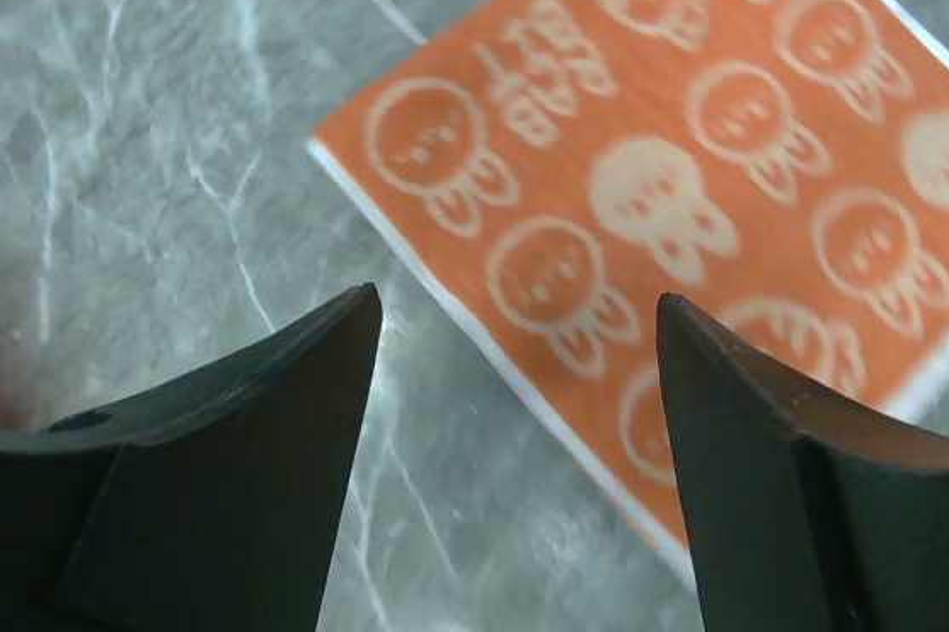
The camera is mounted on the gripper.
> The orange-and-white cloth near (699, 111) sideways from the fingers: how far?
The left/right displacement of the orange-and-white cloth near (699, 111) relative to the tool tip is 0.073 metres right.
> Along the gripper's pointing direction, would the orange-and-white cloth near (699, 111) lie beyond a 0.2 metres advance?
no
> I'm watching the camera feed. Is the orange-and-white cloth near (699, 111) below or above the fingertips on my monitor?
In the photo, the orange-and-white cloth near (699, 111) is above the fingertips.
